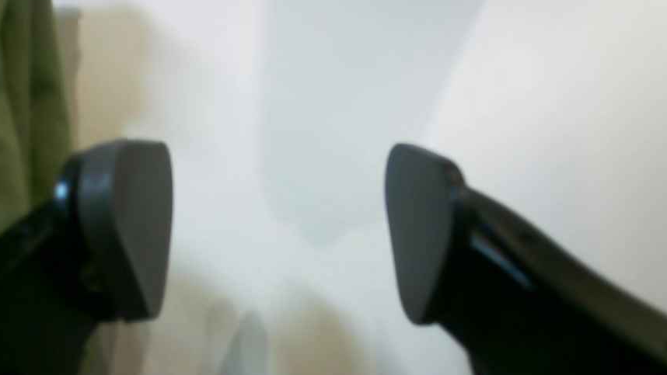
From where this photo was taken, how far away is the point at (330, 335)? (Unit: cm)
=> 18.4
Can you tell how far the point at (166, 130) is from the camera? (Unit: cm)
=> 18.0
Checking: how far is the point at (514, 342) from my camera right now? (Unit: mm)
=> 71
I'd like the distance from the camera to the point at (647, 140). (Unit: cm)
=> 25.1
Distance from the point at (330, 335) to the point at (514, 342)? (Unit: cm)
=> 12.4
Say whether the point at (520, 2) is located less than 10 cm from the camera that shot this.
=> No.
